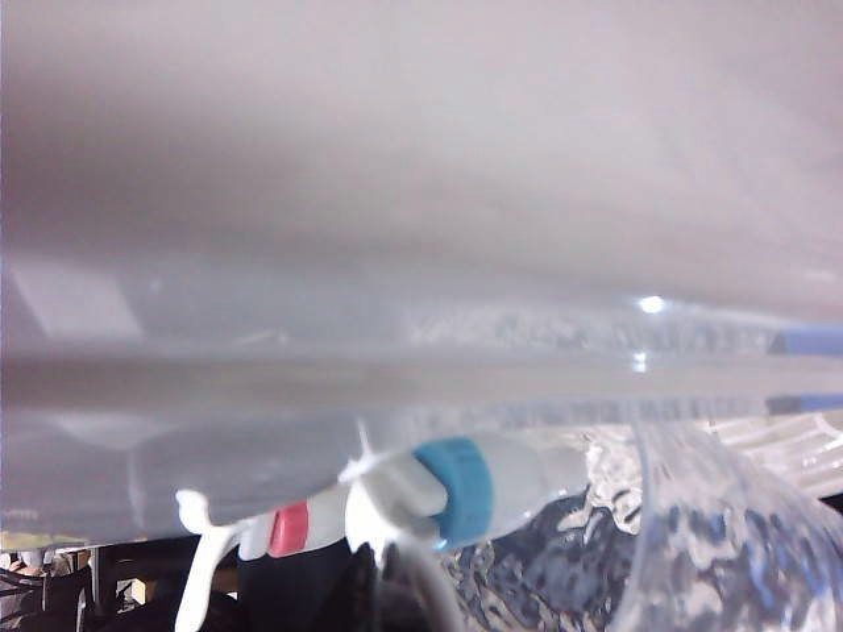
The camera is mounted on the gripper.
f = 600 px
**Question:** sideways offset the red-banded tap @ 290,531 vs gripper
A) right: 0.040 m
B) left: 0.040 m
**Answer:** B) left: 0.040 m

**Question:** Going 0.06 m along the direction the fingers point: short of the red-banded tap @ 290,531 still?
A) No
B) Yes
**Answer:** B) Yes

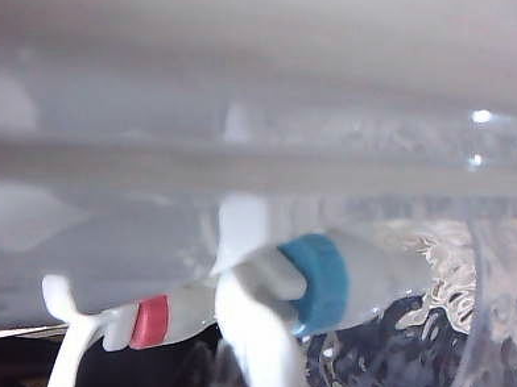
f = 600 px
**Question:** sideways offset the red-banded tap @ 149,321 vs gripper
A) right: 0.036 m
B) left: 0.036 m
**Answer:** B) left: 0.036 m

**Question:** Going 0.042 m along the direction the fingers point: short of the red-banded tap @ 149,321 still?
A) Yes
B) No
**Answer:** A) Yes

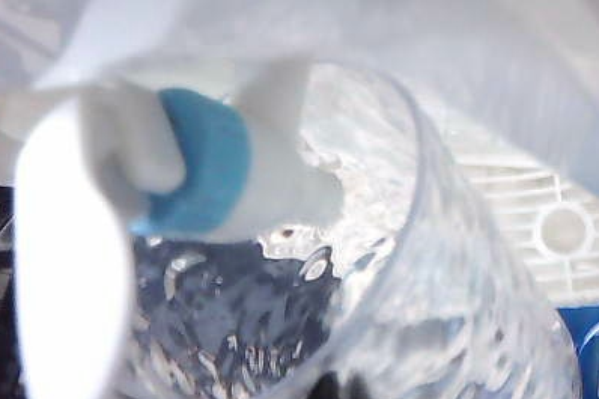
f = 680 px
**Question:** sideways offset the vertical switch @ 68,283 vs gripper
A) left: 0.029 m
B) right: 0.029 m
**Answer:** A) left: 0.029 m

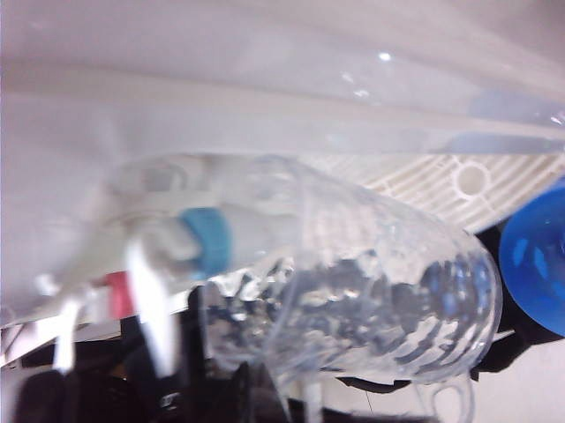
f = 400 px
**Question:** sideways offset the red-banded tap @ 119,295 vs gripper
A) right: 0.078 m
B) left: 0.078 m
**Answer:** B) left: 0.078 m

